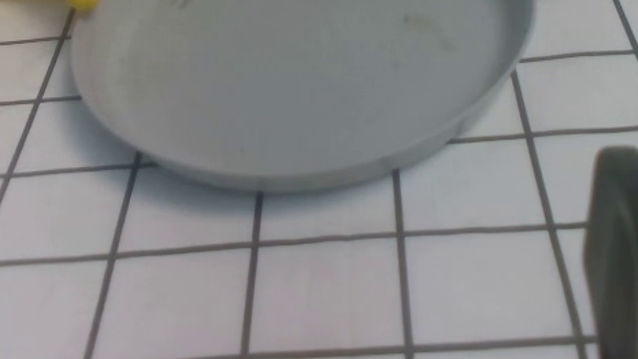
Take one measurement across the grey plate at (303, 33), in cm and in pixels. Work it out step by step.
True size: about 18.7 cm
Opposite edges: (71, 62), (534, 11)
Size in pixels = sqrt((534 - 71)^2 + (62 - 11)^2) = 466 px
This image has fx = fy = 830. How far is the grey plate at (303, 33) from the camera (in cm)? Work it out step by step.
Distance from the camera = focal length * true size / size in pixels = 830 * 18.7 / 466 = 33.3 cm
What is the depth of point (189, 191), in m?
0.30
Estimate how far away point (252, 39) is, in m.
0.36
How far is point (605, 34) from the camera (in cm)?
33.7
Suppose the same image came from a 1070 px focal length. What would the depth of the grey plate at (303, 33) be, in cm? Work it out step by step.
Distance from the camera = focal length * true size / size in pixels = 1070 * 18.7 / 466 = 42.9 cm
